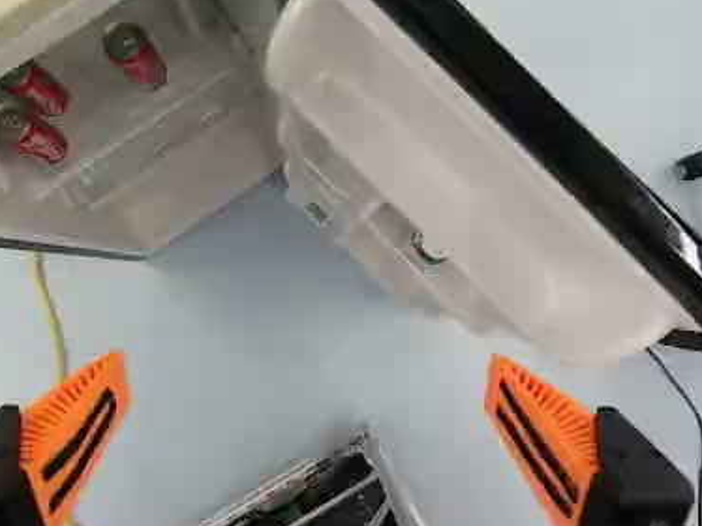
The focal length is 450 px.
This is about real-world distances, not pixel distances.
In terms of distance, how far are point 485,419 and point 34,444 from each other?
1.135 m

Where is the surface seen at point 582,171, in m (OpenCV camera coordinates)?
(0.152, -0.060, 0.313)

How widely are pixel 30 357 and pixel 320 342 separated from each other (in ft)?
2.240

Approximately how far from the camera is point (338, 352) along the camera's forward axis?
3.548ft

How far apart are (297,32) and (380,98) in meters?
0.113

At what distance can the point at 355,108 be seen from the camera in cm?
45.3

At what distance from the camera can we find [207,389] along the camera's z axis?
1.035 metres

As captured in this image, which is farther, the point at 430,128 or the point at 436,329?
the point at 436,329

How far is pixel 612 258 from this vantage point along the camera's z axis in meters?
0.345

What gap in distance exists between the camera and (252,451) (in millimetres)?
1045

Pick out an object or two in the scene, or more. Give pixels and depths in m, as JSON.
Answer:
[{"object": "open door", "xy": [498, 156], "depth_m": 0.337}]

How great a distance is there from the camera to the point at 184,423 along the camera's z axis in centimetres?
102.7

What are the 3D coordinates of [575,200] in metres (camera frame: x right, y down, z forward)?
(0.154, -0.044, 0.327)

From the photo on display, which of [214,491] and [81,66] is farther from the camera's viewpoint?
[214,491]

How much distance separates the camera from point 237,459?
1040 mm

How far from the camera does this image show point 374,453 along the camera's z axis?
35.29 inches

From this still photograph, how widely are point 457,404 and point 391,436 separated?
177mm

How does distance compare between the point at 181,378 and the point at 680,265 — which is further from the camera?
the point at 181,378
